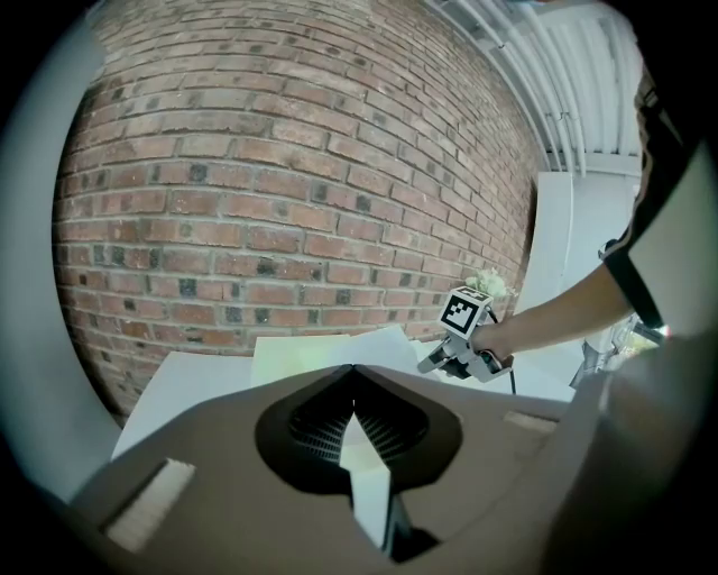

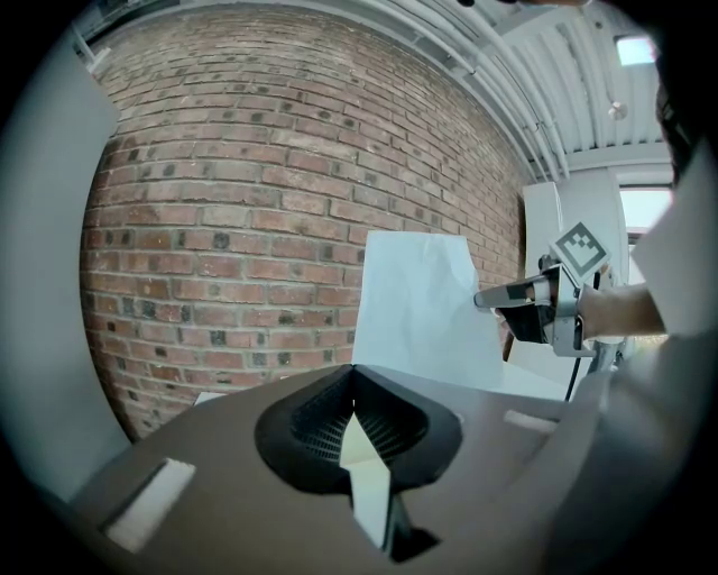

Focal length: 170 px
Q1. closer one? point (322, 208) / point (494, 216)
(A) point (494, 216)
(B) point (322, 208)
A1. B

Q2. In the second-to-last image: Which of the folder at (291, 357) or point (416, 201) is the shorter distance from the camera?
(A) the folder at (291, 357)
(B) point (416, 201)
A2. A

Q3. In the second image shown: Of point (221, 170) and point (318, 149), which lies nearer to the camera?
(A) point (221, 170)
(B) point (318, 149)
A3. A

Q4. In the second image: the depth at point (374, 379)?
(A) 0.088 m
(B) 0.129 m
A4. A

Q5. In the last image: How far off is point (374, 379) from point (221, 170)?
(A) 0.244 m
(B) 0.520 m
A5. B

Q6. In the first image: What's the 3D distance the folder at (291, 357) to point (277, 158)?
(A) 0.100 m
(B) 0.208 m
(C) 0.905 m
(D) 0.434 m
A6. D

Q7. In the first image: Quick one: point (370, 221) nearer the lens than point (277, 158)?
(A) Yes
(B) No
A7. B

